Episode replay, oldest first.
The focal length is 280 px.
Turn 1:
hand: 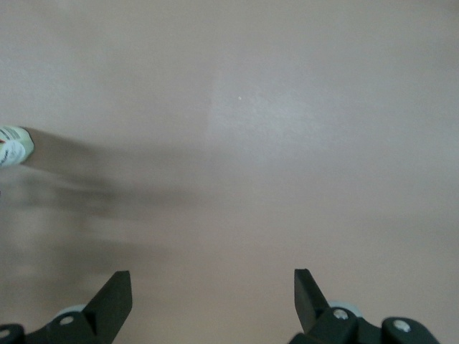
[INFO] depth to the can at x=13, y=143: 0.464 m
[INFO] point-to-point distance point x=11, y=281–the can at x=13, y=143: 0.304 m
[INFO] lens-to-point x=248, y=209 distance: 0.568 m
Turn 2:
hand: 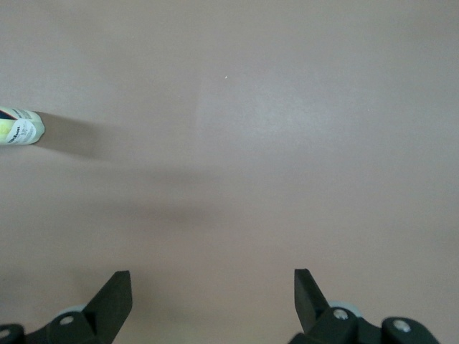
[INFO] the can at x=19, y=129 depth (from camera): 0.510 m
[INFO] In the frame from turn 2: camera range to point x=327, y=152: 0.608 m
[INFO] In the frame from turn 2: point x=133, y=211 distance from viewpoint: 0.621 m
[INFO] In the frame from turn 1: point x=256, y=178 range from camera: 0.559 m
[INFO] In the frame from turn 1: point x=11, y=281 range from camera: 0.567 m
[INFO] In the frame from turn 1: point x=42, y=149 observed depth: 0.530 m
